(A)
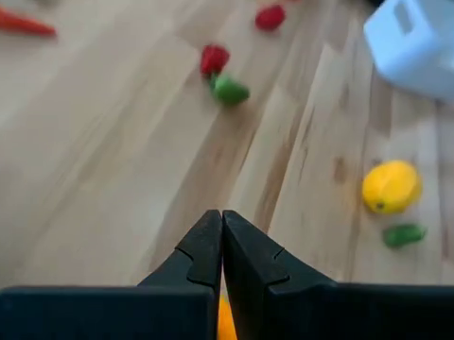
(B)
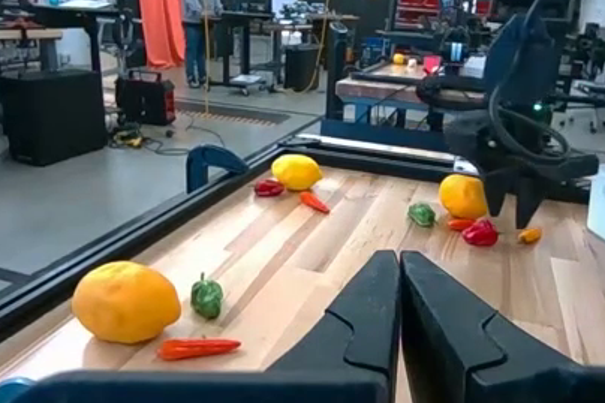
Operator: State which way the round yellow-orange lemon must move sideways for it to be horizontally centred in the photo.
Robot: Right
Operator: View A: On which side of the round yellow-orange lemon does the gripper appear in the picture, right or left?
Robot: Left
